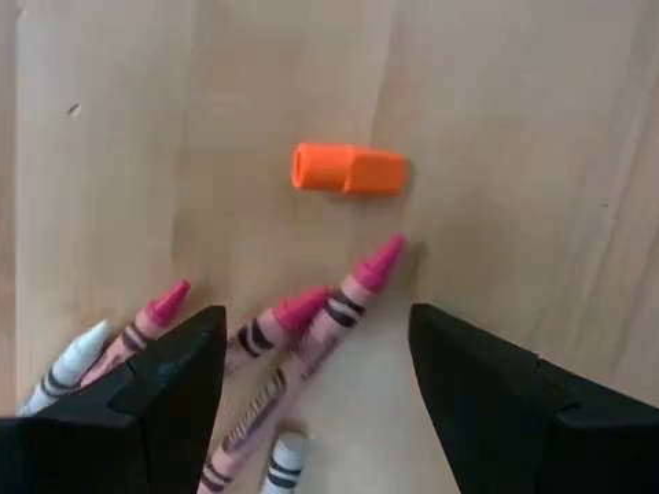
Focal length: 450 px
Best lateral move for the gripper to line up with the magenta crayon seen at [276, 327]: left.
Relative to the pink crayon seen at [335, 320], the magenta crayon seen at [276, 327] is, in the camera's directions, 15 millimeters left, 2 millimeters down and 3 millimeters forward.
